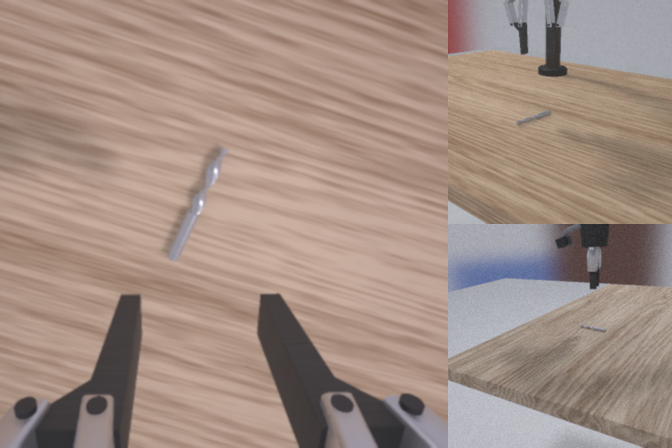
the point at (225, 273) distance from viewpoint (mm) = 255
the point at (74, 10) distance to camera (mm) = 189
camera proximity the point at (421, 386) vs the point at (249, 5) = point at (249, 5)
the point at (249, 5)–the point at (0, 363) distance (mm) = 317
camera-nearest of the point at (413, 51) and the point at (0, 363) = point at (413, 51)
sensor-to-point at (442, 407) distance (mm) = 317
